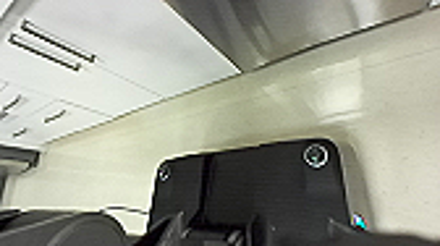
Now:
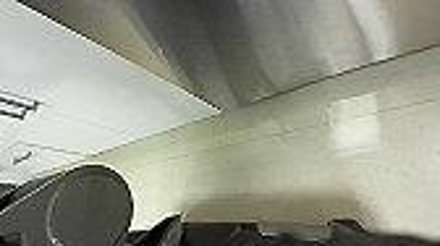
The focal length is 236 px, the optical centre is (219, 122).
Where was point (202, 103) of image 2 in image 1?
[227, 62]
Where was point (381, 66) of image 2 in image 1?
[368, 35]
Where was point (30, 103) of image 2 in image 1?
[87, 55]
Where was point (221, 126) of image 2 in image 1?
[237, 86]
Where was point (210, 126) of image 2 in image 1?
[228, 87]
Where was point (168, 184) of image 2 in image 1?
[190, 136]
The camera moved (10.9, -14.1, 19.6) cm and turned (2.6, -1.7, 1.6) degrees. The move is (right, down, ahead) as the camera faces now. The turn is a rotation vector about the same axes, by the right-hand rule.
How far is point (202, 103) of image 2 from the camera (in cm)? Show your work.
Same point in image 1: (227, 62)
Lens distortion: small
Corrected for the turn = (227, 62) rotated by (-2.6, 1.7, -1.6) degrees = (232, 73)
Disparity in x = 232 - 202 = 30 px
Pixels from centre = 232 - 219 = 13 px
Depth = (focal length * move right - pixels from centre * move ahead) / disparity = (236 * 10.9 - 13 * 19.6) / 30 = (2572.4 - 254.8) / 30 = 2317.6 / 30 = 77.3 cm
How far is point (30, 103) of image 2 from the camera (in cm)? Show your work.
Same point in image 1: (87, 55)
Lens distortion: small
Corrected for the turn = (87, 55) rotated by (-2.6, 1.7, -1.6) degrees = (96, 71)
Disparity in x = 96 - 30 = 66 px
Pixels from centre = 96 - 219 = -123 px
Depth = (focal length * move right - pixels from centre * move ahead) / disparity = (236 * 10.9 - (-123) * 19.6) / 66 = (2572.4 - (-2410.8)) / 66 = 4983.2 / 66 = 75.5 cm
